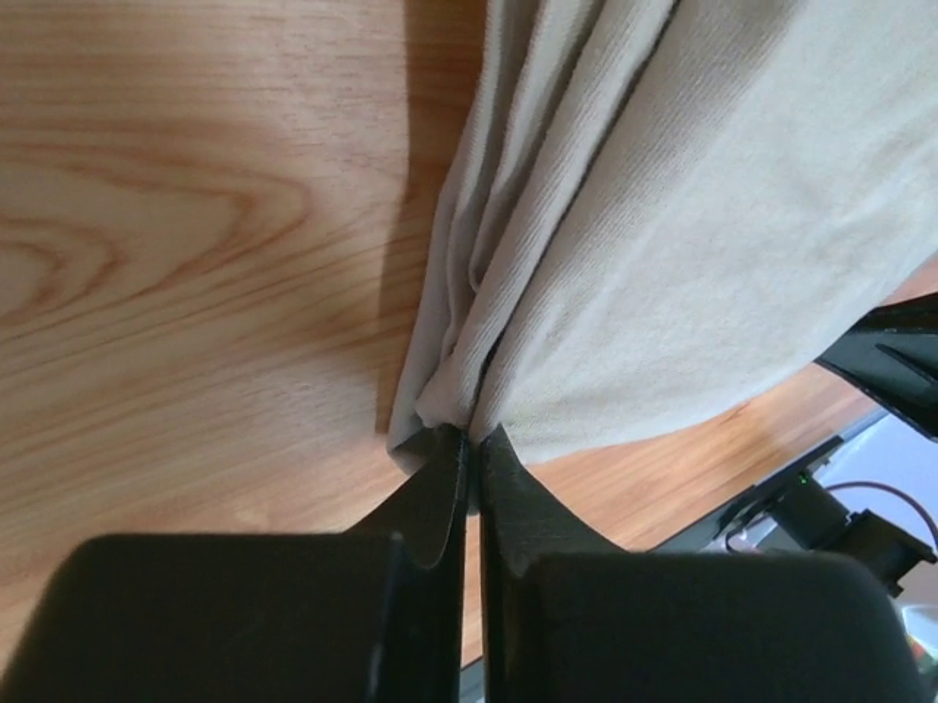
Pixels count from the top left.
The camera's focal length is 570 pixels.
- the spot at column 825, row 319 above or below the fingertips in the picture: Above.
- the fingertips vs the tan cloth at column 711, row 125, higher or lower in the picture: Lower.
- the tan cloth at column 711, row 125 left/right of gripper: Right.
